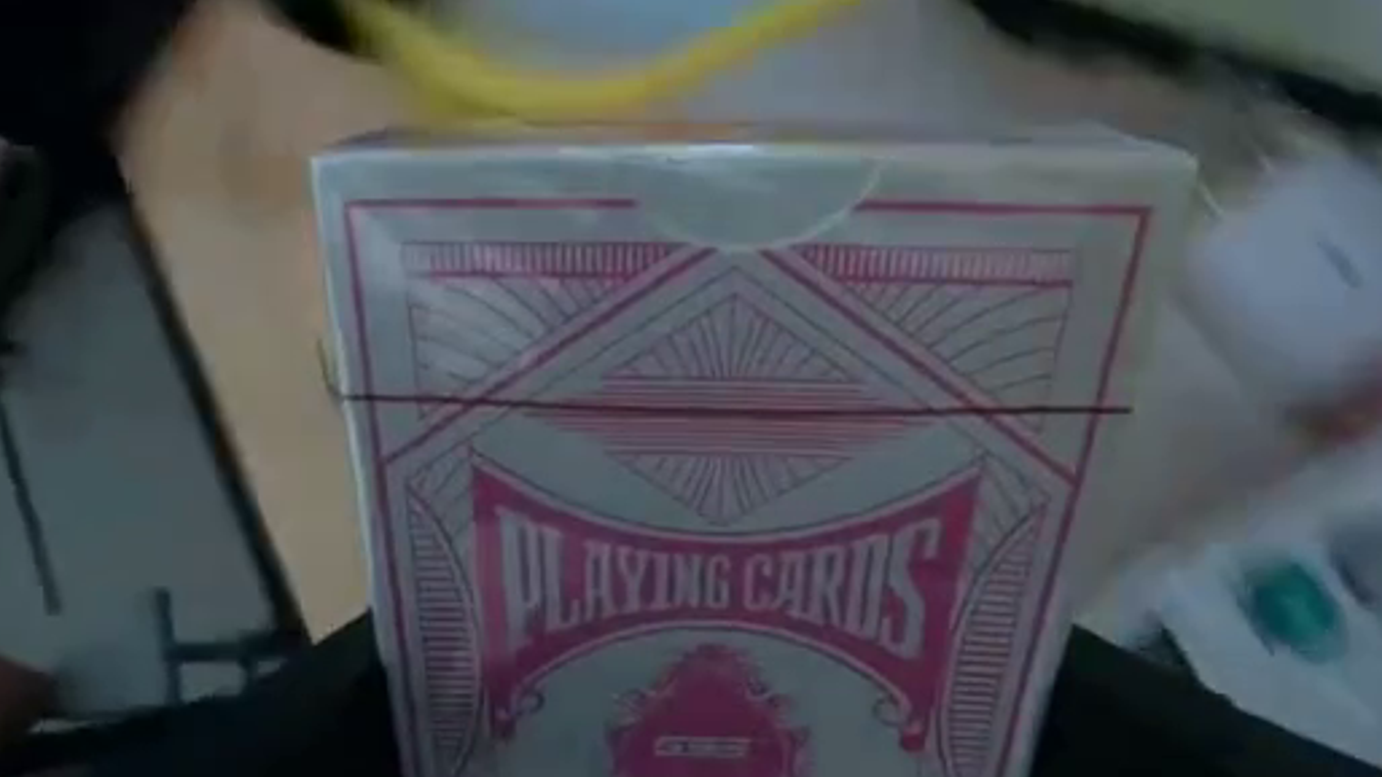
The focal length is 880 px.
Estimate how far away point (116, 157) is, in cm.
50.9
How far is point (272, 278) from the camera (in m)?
0.42
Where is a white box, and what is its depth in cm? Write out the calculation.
Location: (738, 364)
Endpoints: (367, 539), (1076, 539)
Span in the image = 1076 - 367 = 709 px
Real span ~ 6.2 cm
Depth = focal length * real span / span in the image = 880 * 6.2 / 709 = 7.7 cm
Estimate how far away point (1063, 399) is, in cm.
7.0
